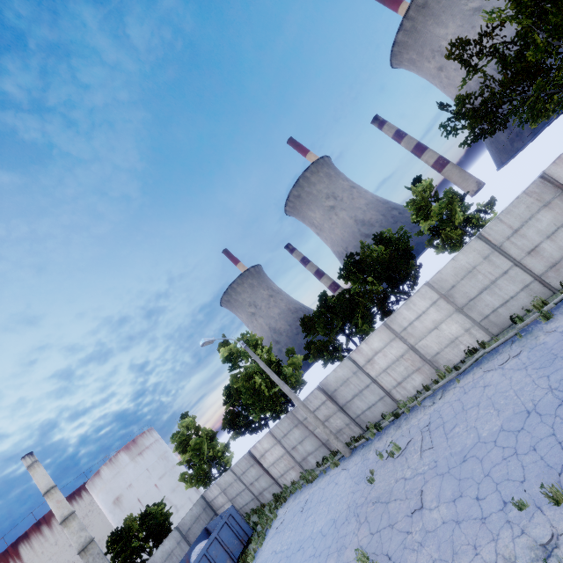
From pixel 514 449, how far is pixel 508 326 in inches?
258

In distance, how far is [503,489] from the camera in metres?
6.91

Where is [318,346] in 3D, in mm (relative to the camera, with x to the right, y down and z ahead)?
(2484, 4400, 19156)

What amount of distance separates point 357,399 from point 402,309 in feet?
19.9

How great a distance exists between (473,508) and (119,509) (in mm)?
59322

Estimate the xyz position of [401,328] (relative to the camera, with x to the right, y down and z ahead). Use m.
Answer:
(6.13, 2.40, 14.36)

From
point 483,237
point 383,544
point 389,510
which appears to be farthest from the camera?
point 483,237

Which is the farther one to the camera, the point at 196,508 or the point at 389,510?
the point at 196,508

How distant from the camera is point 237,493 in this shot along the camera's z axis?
22484mm

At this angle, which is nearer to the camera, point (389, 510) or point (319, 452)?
point (389, 510)

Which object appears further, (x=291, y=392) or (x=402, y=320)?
(x=291, y=392)

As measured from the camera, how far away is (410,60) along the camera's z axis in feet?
259

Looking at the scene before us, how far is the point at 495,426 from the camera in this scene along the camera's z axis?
28.4ft

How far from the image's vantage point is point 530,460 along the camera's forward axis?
6.90 m

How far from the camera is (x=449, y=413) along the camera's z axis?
1116 cm

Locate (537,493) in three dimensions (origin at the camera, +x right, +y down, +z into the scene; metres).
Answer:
(5.61, 4.67, 6.18)

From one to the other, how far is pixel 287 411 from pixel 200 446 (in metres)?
10.8

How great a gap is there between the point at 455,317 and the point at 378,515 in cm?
873

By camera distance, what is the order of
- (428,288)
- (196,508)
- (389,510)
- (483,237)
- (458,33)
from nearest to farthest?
(389,510), (483,237), (428,288), (196,508), (458,33)

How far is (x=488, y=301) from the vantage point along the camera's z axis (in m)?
12.4

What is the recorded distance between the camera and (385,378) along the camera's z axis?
15.3 meters

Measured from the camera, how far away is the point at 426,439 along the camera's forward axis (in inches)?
433

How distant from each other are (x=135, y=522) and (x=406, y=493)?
2671 centimetres
